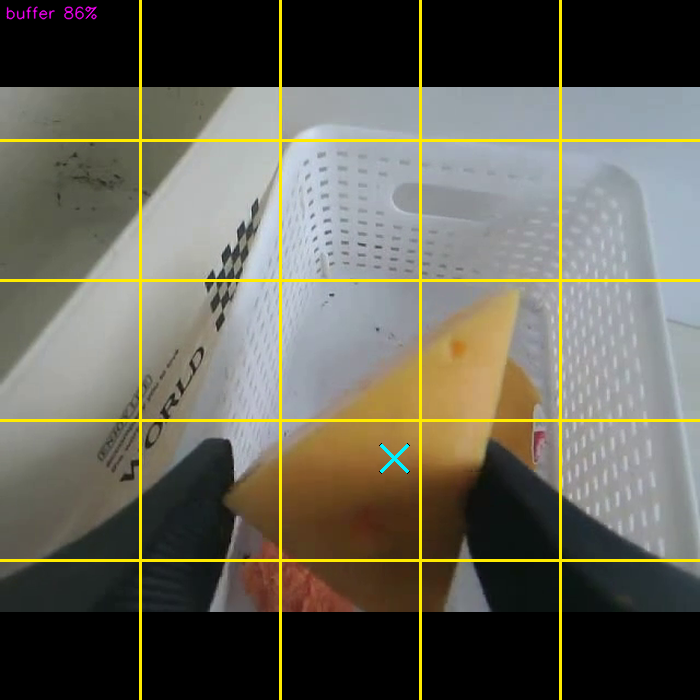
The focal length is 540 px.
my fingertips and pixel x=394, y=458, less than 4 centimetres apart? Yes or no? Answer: yes
